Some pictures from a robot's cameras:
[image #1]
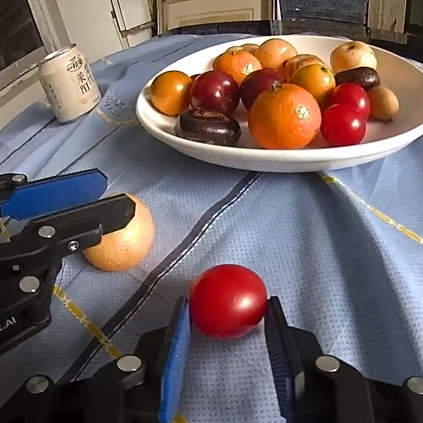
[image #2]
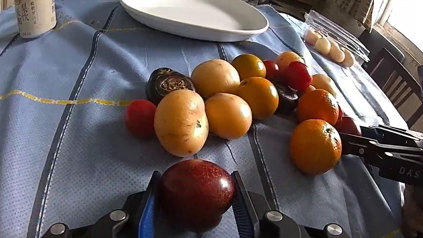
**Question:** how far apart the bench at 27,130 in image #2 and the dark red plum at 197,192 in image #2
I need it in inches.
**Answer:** 5.8 inches

